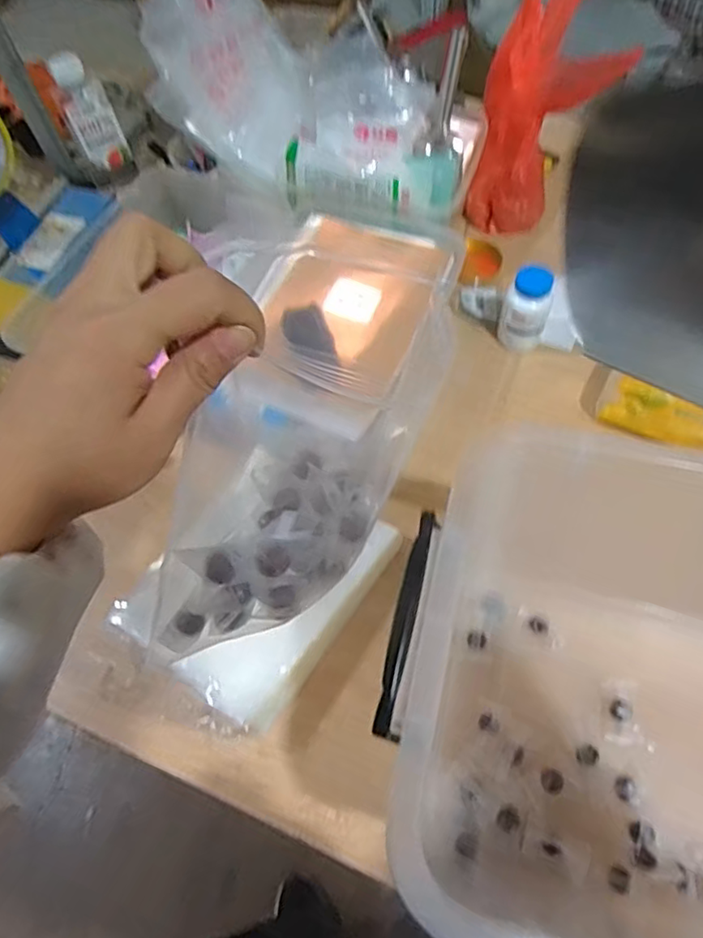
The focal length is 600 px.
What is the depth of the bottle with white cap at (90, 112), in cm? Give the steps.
Edge pixels: (60, 52), (115, 170)
True size ≈ 17.5 cm
Size in pixels = √((115 − 60)² + (170 − 52)²) = 130 px
Distance = focal length × true size / size in pixels = 600 × 17.5 / 130 = 80.8 cm
